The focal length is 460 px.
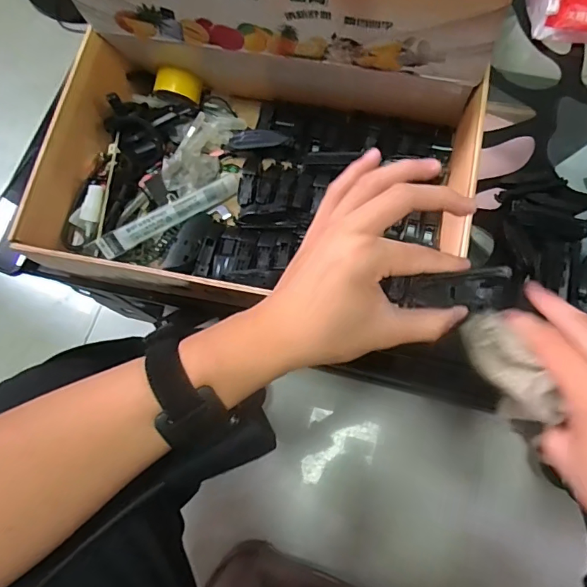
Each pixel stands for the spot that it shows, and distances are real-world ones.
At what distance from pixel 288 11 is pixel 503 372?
0.360m

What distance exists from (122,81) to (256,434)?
46.4 cm

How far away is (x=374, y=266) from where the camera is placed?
0.830ft

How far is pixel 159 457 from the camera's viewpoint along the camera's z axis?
0.926ft

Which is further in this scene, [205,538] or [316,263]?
[205,538]

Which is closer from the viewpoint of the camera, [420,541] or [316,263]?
[316,263]

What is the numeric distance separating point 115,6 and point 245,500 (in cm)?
75.2

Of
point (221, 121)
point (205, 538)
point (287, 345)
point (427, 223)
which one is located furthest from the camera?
point (205, 538)

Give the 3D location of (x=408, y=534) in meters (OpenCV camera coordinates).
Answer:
(0.214, 0.443, 0.834)

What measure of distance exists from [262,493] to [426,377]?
0.383m

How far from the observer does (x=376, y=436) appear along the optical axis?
2.912ft

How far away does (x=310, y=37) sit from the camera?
435 mm

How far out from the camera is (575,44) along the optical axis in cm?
58.2

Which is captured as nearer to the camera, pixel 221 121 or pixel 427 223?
pixel 427 223

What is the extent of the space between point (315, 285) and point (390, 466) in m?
0.720

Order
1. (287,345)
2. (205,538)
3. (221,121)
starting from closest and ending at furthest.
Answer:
(287,345) < (221,121) < (205,538)

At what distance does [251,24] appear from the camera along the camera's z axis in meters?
0.437

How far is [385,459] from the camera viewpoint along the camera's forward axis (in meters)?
0.878

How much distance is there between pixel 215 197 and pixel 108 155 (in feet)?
0.415

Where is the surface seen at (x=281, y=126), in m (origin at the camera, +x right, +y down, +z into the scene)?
(-0.013, -0.208, 0.565)

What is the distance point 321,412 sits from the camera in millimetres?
896

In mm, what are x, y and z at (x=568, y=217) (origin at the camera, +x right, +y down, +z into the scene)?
(305, -84, 469)

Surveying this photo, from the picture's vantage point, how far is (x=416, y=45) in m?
0.400
